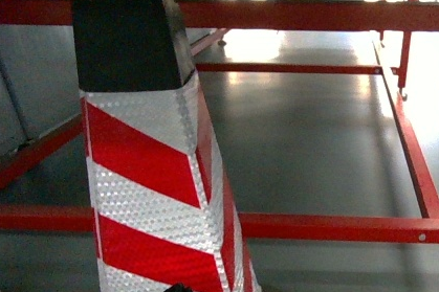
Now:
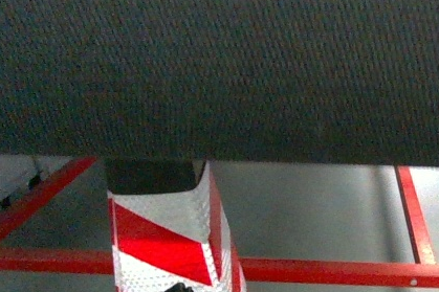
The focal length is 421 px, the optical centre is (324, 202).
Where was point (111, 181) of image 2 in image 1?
[83, 75]
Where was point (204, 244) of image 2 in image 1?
[191, 157]
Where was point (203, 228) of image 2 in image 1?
[190, 137]
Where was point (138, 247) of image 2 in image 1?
[115, 157]
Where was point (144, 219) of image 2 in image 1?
[121, 122]
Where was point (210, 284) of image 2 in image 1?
[197, 206]
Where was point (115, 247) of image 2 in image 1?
[89, 157]
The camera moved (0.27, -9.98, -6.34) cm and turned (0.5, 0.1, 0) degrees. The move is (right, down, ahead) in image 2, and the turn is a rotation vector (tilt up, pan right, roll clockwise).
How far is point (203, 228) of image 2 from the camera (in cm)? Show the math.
In image 1: (190, 137)
Lens distortion: small
Corrected for the turn = (190, 137) rotated by (-0.5, -0.1, 0) degrees = (189, 141)
Parallax in y = 141 - 228 = -87 px
Pixels from centre = 141 - 202 = -61 px
Depth = (focal length · move down - pixels from centre · move ahead) / parallax = (421 · (-9.98) - (-61) · (-6.34)) / (-87) = (-4201.58 - 386.74) / (-87) = -4588.32 / (-87) = 52.7 cm
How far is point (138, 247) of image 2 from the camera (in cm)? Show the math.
In image 1: (115, 157)
Lens distortion: small
Corrected for the turn = (115, 157) rotated by (-0.5, -0.1, 0) degrees = (114, 161)
Parallax in y = 161 - 247 = -86 px
Pixels from centre = 161 - 202 = -41 px
Depth = (focal length · move down - pixels from centre · move ahead) / parallax = (421 · (-9.98) - (-41) · (-6.34)) / (-86) = (-4201.58 - 259.94) / (-86) = -4461.52 / (-86) = 51.9 cm
